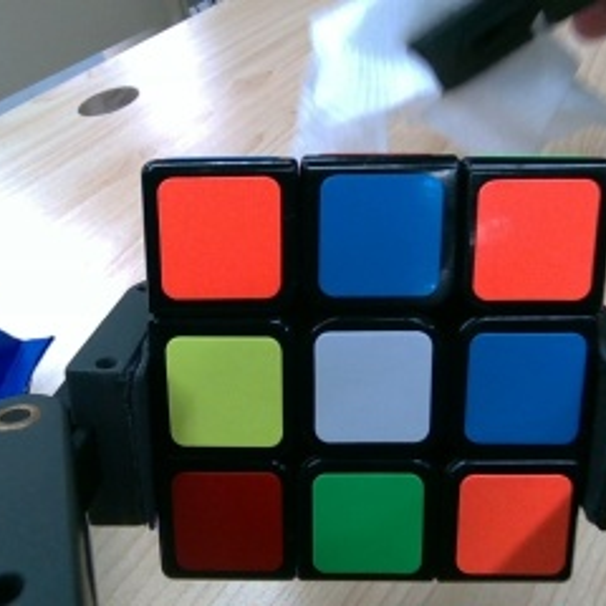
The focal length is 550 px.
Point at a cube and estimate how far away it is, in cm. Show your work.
Location: (377, 367)
Edge pixels: (148, 364), (595, 369)
Size in pixels = sqrt((595 - 148)^2 + (369 - 364)^2) = 447 px
Actual size: about 6.3 cm
Depth = focal length * actual size / size in pixels = 550 * 6.3 / 447 = 7.8 cm
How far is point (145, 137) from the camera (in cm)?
36.8
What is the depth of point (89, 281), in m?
0.263
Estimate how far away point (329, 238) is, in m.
0.074
